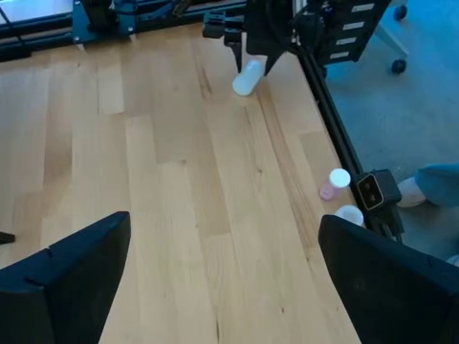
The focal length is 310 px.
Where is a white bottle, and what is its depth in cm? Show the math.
Pixel: (247, 80)
Endpoints: (237, 94), (259, 61)
Apparent size = √((259 - 237)² + (94 - 61)²) = 40 px
Real size ≈ 6.5 cm
Distance from the camera = focal length · real size / apparent size = 310 · 6.5 / 40 = 50.4 cm
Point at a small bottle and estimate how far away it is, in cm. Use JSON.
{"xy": [338, 181], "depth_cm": 40.4}
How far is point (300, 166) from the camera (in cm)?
48.4
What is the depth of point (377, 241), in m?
0.079
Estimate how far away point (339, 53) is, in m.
0.755
